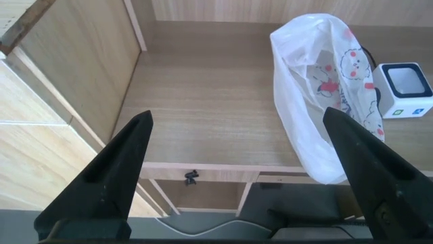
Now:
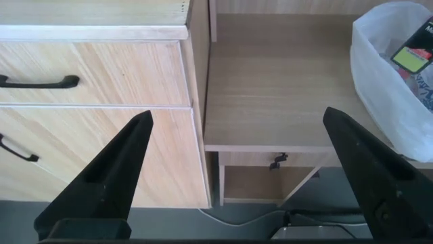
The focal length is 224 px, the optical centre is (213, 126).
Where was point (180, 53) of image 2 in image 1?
[13, 72]
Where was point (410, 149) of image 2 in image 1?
[310, 169]
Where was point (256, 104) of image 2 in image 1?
[170, 118]
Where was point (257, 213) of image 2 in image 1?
[215, 222]
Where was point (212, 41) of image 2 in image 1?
[142, 49]
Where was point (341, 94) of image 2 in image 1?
[261, 108]
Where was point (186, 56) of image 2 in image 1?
[29, 74]
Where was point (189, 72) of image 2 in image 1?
[48, 90]
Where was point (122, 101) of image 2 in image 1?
out of view
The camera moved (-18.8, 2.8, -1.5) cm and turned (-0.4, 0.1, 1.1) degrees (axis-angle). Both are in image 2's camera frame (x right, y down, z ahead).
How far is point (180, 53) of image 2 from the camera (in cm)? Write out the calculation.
Same point in image 1: (13, 72)
Lens distortion: small
Corrected for the turn = (13, 72) rotated by (0.4, -0.1, -1.1) degrees = (11, 74)
Shift in x = 11 - 180 = -169 px
Pixels from centre = 11 - 213 = -202 px
Depth = (focal length * move right - pixels from centre * move ahead) / shift = (224 * (-18.8) - (-202) * (-1.5)) / (-169) = (-4211.2 - 303) / (-169) = -4514.2 / (-169) = 26.7 cm
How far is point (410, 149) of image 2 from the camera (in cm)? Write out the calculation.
Same point in image 1: (310, 169)
Lens distortion: small
Corrected for the turn = (310, 169) rotated by (0.4, -0.1, -1.1) degrees = (310, 165)
Shift in x = 310 - 410 = -100 px
Pixels from centre = 310 - 213 = 97 px
Depth = (focal length * move right - pixels from centre * move ahead) / shift = (224 * (-18.8) - 97 * (-1.5)) / (-100) = (-4211.2 - (-145.5)) / (-100) = -4065.7 / (-100) = 40.7 cm
